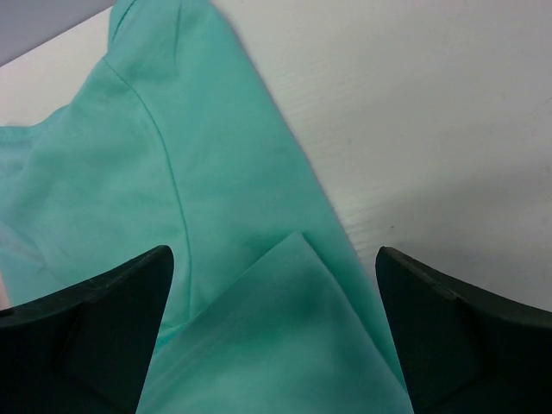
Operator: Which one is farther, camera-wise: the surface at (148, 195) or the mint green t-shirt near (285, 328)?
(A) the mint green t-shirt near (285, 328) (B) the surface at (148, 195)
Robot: B
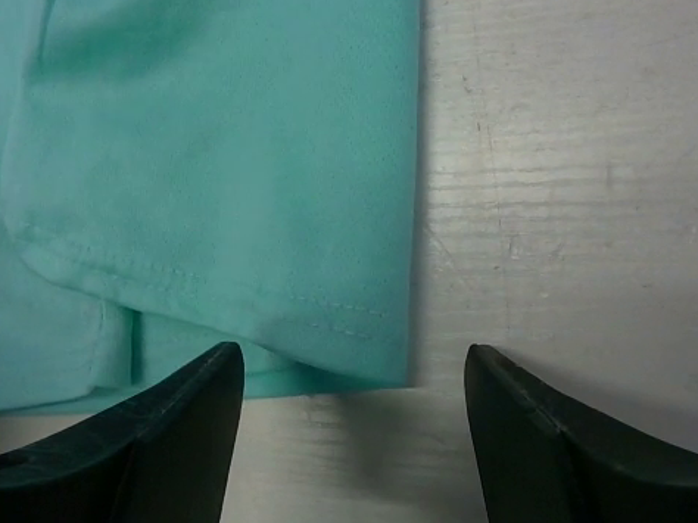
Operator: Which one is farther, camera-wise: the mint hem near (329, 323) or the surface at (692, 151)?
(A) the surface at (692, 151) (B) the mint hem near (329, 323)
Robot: B
